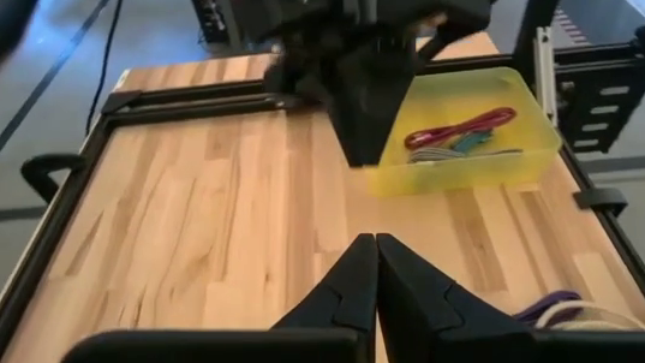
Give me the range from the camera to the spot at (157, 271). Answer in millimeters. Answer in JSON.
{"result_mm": 507}
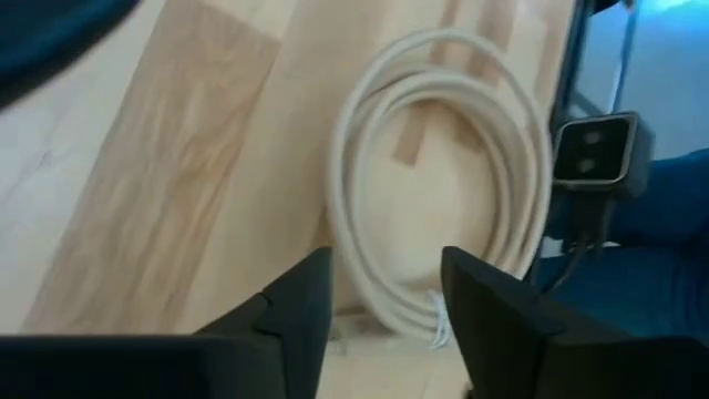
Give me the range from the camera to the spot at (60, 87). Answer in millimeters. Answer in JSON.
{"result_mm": 125}
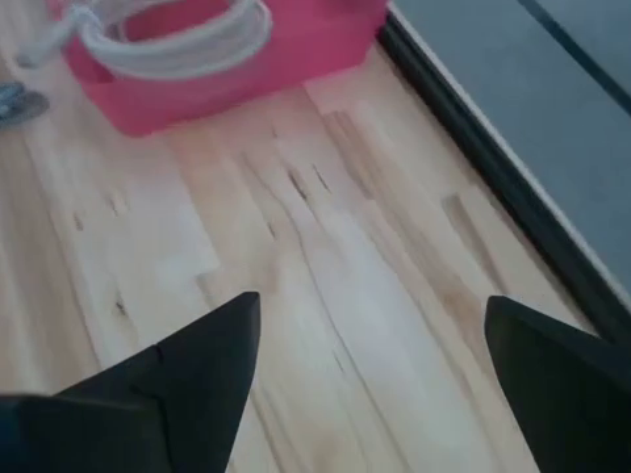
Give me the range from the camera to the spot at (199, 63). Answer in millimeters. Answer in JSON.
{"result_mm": 287}
